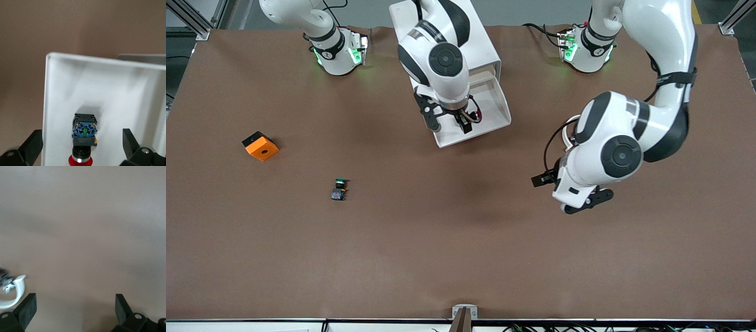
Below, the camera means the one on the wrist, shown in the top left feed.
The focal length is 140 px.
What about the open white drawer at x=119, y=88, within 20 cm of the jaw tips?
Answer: yep
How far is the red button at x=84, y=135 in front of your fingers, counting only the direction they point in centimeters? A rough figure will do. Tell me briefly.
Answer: Still 4 cm.
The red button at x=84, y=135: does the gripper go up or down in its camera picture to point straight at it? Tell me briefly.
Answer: Move down in the image.
